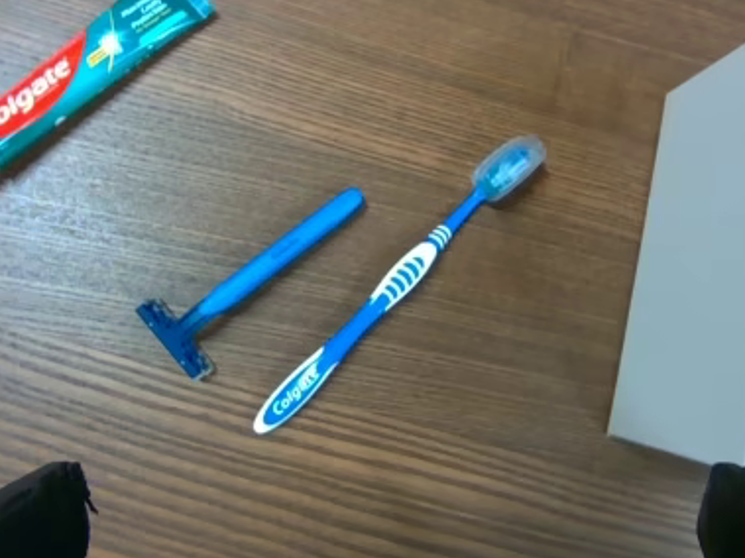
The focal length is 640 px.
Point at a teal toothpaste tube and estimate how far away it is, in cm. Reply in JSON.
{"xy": [164, 8], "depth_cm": 29.6}
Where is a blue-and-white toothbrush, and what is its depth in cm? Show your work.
Location: (517, 158)
Endpoints: (253, 425), (536, 138)
Span in the image = sqrt((536 - 253)^2 + (425 - 138)^2) = 403 px
Physical span ≈ 18.7 cm
Depth = focal length * physical span / span in the image = 640 * 18.7 / 403 = 29.7 cm
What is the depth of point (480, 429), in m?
0.31
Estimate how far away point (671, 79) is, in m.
0.35
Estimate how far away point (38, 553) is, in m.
0.08
